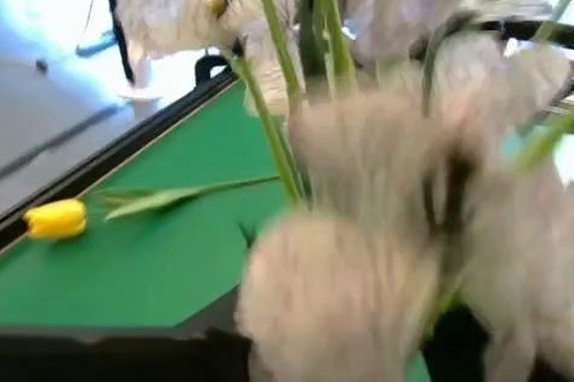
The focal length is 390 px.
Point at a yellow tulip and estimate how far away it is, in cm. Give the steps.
Position in the image: (56, 221)
Opposite edges: (51, 202), (60, 238)
Span in the image = √((60 - 51)² + (238 - 202)²) = 37 px
True span ≈ 3.4 cm
Distance = focal length × true span / span in the image = 390 × 3.4 / 37 = 35.8 cm
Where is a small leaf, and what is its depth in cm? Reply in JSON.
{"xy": [166, 198], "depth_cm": 42.6}
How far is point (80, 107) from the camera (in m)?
2.04
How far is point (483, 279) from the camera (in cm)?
6.9
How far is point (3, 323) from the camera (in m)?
0.30
